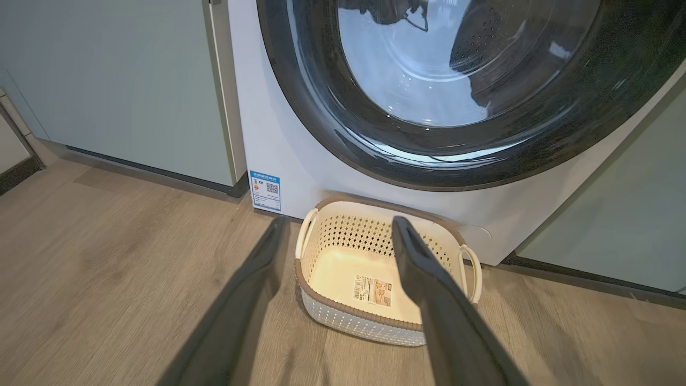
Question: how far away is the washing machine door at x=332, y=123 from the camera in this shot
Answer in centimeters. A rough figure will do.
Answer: 41 centimeters

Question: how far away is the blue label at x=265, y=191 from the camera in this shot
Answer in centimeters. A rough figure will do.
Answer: 60 centimeters

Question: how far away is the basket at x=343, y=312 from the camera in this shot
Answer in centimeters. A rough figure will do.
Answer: 38 centimeters

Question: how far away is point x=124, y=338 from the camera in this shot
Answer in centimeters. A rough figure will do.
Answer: 45 centimeters

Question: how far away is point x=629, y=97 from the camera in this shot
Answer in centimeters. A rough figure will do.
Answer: 29 centimeters

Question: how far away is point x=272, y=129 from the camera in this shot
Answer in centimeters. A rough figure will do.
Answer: 48 centimeters

